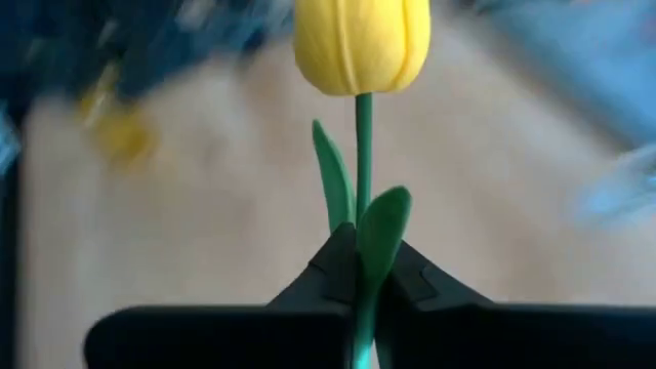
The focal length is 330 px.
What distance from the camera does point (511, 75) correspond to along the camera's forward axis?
1.417 ft

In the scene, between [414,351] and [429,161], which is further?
[429,161]

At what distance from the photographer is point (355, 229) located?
0.316 feet

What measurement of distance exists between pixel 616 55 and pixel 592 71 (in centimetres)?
3.9

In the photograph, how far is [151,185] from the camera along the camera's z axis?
0.38m

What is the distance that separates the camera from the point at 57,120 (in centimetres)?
41.5

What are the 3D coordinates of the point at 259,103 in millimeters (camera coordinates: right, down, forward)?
(-87, -102, 428)

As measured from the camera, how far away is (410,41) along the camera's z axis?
0.09 metres

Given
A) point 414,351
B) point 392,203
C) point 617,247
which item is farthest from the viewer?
point 617,247

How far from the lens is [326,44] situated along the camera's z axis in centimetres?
9.1

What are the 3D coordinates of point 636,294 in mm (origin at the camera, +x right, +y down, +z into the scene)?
(278, 101, 298)

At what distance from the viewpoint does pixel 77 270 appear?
0.33 meters

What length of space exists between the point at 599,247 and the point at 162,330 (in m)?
0.40

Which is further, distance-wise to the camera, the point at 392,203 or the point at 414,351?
the point at 392,203

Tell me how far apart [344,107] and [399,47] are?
33.1 cm

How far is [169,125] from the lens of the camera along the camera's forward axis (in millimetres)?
417

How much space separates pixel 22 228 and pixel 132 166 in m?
0.12
